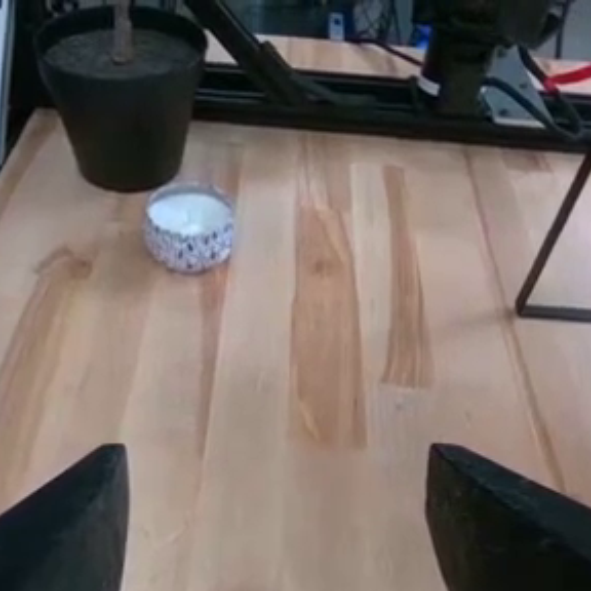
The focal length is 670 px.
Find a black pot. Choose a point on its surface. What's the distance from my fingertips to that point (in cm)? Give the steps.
Where the fingertips would meet: pixel (293, 483), depth ≈ 10.9 cm
Black pot: pixel (124, 113), depth ≈ 44.8 cm
Ahead = object depth − fingertip depth = 44.8 − 10.9 = 33.9 cm
Right of the fingertips ≈ -8.0 cm
Down from the fingertips ≈ -18.9 cm
Total distance = √(ahead² + right² + down²) = √(33.9² + (-8.0)² + (-18.9)²) = 39.6 cm
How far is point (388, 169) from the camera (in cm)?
54.2
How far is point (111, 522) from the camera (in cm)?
9.2
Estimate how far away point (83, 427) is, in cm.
36.4
